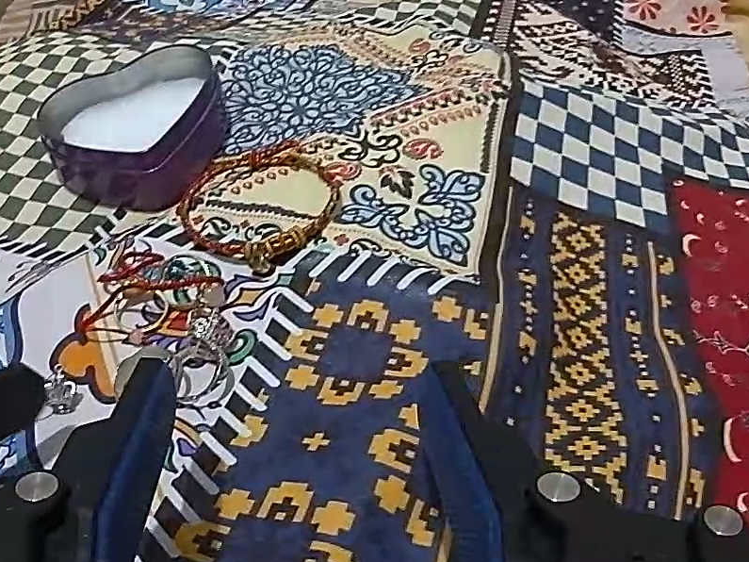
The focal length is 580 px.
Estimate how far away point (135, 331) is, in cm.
18.2
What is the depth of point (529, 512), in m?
0.071
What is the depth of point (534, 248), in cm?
21.7
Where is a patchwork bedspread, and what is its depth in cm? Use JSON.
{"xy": [578, 214], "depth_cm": 23.2}
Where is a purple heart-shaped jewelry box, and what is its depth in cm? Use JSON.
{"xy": [148, 180], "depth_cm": 25.9}
